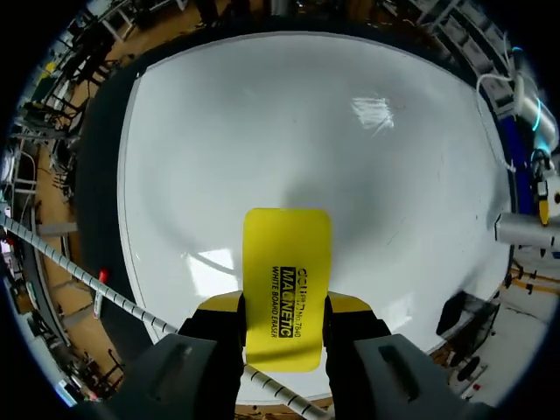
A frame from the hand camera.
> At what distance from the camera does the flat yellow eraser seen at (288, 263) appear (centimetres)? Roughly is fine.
9 centimetres.
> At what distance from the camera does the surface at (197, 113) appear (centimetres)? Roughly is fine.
18 centimetres.
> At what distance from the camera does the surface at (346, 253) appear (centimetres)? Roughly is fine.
18 centimetres.
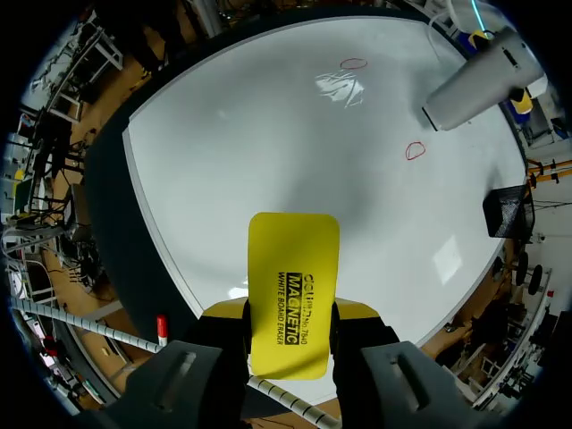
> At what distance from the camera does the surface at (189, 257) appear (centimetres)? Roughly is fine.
20 centimetres.
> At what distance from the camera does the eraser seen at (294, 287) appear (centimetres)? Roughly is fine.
9 centimetres.
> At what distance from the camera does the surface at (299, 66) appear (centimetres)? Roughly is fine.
21 centimetres.
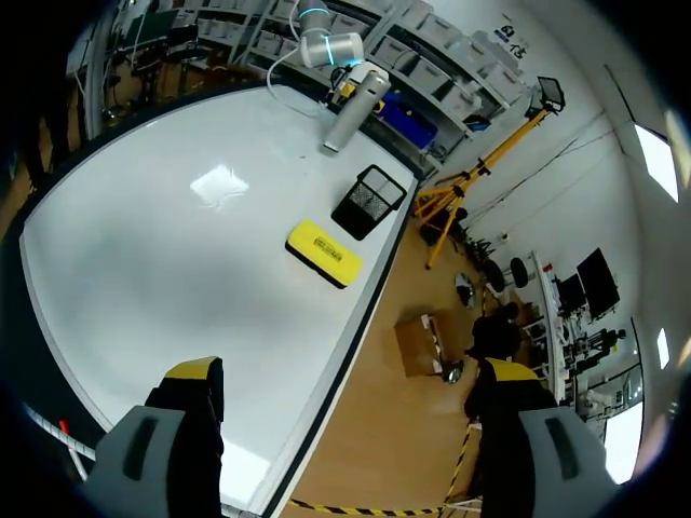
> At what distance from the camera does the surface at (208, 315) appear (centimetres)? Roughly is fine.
22 centimetres.
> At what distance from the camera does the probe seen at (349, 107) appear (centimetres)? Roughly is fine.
36 centimetres.
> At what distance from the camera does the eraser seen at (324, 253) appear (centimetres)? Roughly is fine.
31 centimetres.
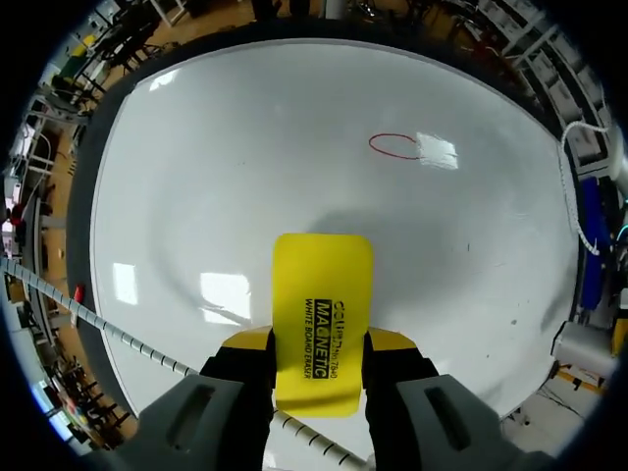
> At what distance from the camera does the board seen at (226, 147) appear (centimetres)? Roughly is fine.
15 centimetres.
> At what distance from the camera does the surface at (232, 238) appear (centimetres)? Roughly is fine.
15 centimetres.
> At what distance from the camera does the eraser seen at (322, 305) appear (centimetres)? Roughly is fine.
9 centimetres.
